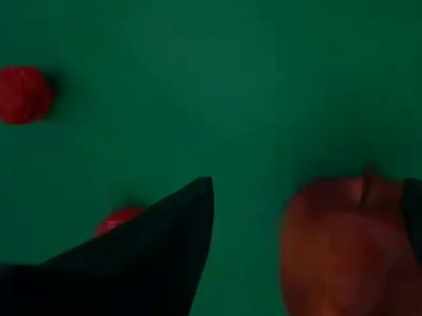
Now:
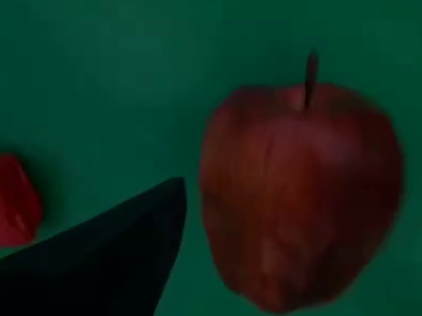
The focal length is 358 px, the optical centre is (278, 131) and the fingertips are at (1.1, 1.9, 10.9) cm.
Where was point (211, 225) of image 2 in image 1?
[287, 291]
